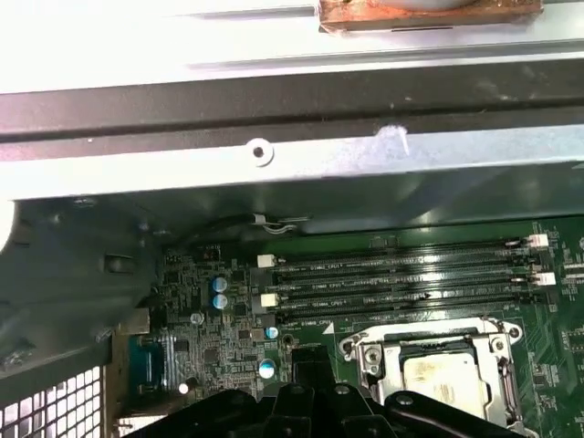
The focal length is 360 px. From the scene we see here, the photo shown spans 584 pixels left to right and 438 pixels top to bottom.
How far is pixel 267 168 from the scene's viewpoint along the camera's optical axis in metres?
0.06

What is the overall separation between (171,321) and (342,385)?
11.9cm

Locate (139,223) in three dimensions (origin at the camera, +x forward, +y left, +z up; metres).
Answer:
(0.135, 0.056, 0.000)

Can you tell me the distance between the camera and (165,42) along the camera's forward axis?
24.9 cm

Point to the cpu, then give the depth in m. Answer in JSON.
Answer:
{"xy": [444, 374], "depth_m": 0.190}

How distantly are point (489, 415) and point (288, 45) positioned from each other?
25.5 cm

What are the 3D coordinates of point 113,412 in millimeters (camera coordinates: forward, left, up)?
(165, 81, -88)

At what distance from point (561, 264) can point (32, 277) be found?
0.25 metres

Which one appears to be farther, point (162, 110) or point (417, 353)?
point (417, 353)

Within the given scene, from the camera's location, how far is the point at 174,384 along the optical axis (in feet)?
0.64

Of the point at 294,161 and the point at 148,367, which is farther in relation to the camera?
the point at 148,367

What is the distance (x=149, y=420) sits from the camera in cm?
16.4

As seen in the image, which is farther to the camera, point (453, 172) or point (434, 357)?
point (434, 357)

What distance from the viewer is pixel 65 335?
113 millimetres

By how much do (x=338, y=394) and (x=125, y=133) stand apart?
0.09 metres

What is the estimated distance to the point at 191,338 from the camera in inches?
7.83

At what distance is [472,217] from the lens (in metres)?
0.20

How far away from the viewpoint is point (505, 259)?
20.4 centimetres
